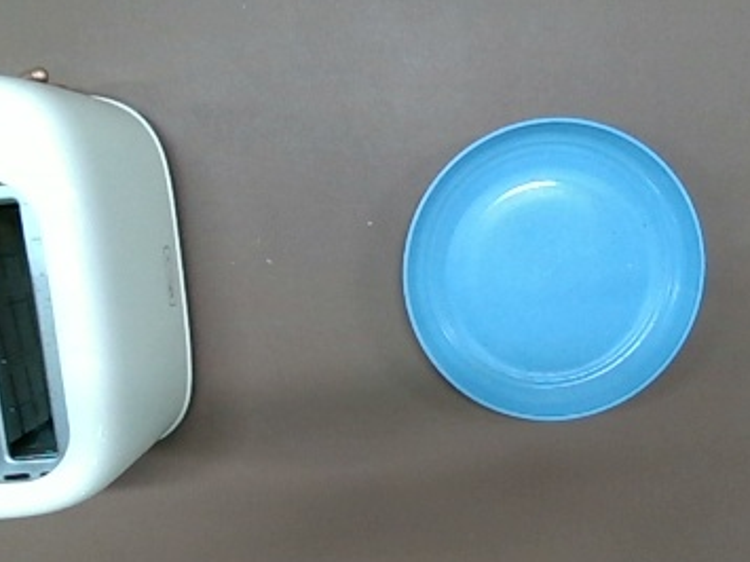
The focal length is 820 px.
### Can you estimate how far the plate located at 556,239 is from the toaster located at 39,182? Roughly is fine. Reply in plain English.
It's about 319 millimeters.

